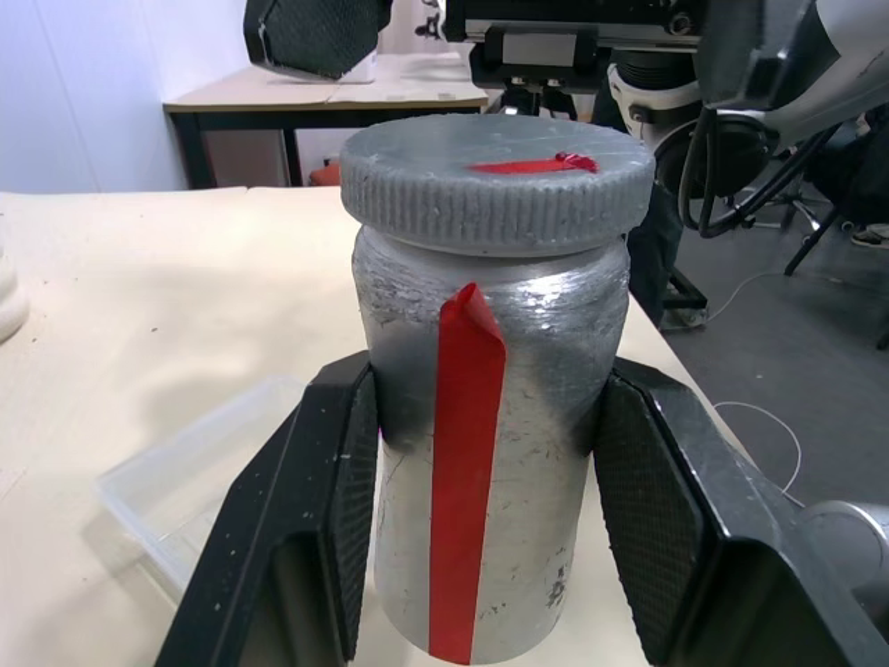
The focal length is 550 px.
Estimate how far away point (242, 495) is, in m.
0.066
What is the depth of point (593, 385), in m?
0.082
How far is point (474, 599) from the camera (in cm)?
9.5
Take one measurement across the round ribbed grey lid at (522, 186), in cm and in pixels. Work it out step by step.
Real size: about 4.2 cm
Opposite edges: (341, 182), (651, 189)
Size in the image = sqrt((651 - 341)^2 + (189 - 182)^2) = 310 px
